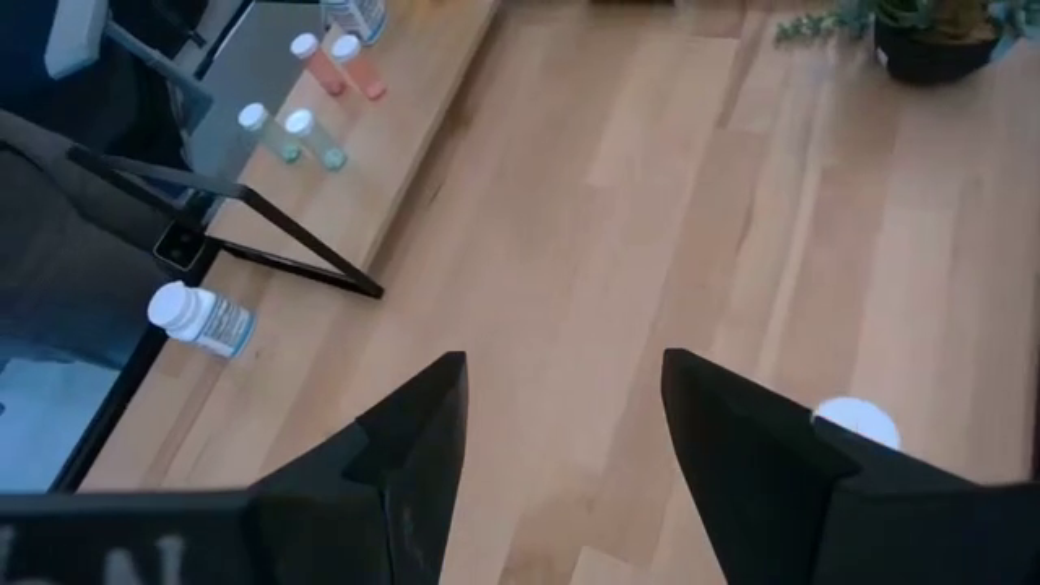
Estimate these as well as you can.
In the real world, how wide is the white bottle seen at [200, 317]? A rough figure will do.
2 inches

